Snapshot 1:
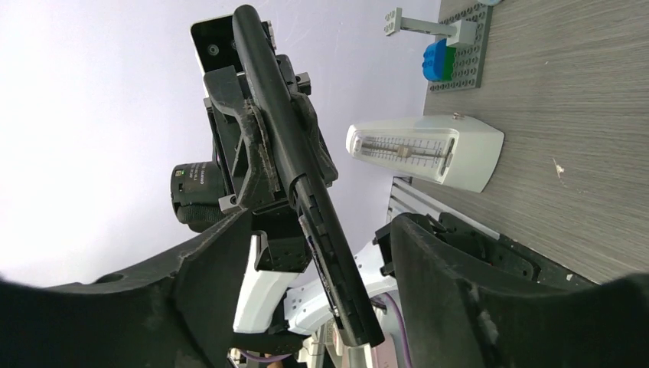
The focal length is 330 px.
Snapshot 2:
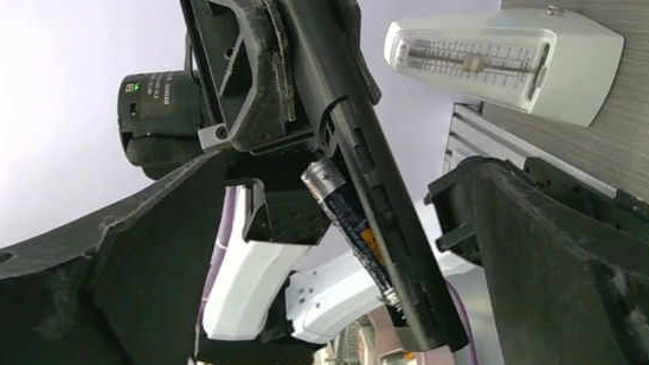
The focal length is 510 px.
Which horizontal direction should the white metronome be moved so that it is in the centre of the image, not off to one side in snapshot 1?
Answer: left
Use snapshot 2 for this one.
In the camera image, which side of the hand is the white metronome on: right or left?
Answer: right
